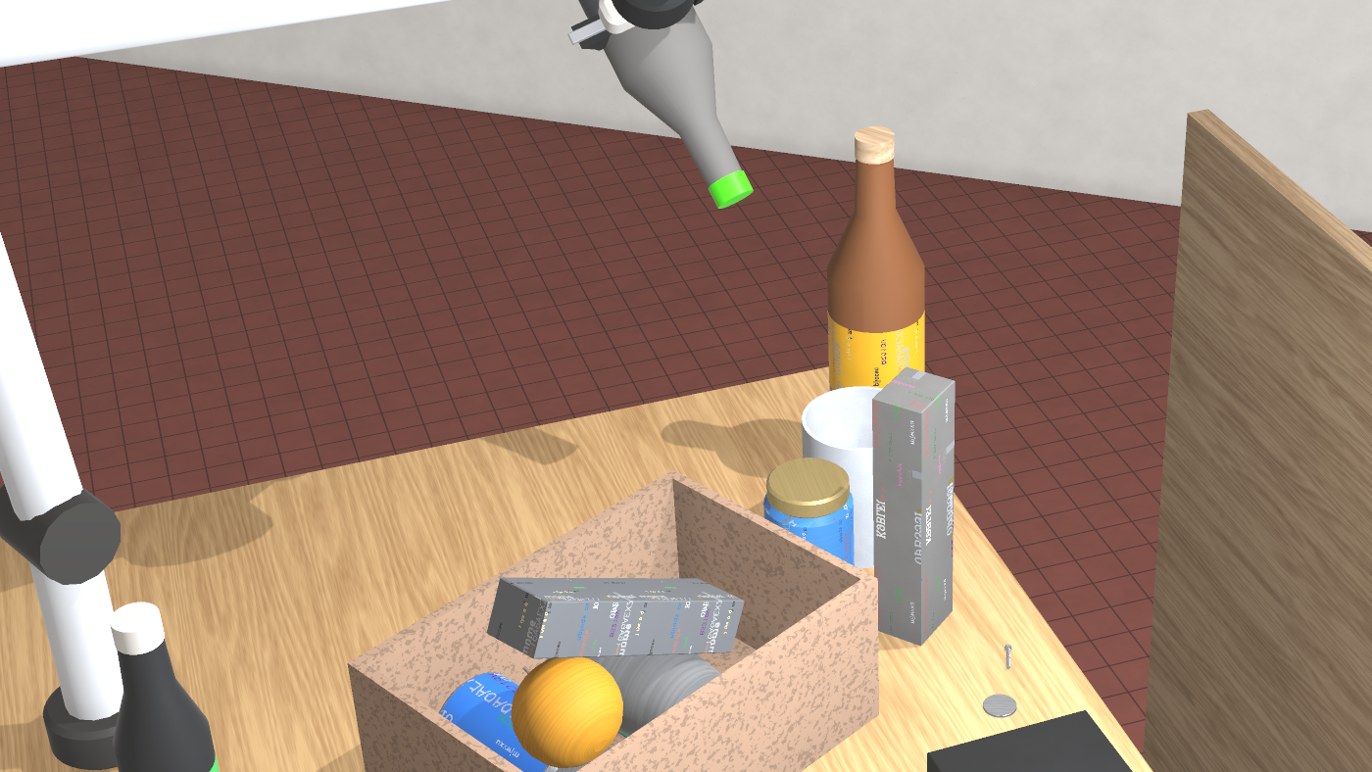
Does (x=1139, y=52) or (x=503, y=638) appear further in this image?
(x=1139, y=52)

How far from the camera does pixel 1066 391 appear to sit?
3408 mm

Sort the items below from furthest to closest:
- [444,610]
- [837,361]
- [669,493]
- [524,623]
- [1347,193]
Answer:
[1347,193]
[837,361]
[669,493]
[444,610]
[524,623]

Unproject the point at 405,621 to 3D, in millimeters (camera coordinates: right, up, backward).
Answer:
(-213, -179, -1759)

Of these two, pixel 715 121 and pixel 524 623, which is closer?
pixel 524 623

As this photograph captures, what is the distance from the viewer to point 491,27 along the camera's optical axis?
422.6 centimetres

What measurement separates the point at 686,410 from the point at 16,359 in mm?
675

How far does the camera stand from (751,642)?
170.4 centimetres

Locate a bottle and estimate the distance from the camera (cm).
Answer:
(874, 278), 177.1 cm

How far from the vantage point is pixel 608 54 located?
176.4 cm

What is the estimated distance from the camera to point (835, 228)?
12.696 ft

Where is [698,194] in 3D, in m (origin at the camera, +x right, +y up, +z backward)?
(0.021, 0.331, -4.001)

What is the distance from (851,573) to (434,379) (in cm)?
201.3

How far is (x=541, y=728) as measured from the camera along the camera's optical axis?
1.45m

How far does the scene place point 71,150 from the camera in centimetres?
428.0

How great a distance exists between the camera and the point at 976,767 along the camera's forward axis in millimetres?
1545

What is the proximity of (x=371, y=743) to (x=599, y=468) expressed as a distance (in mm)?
430

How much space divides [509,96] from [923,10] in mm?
841
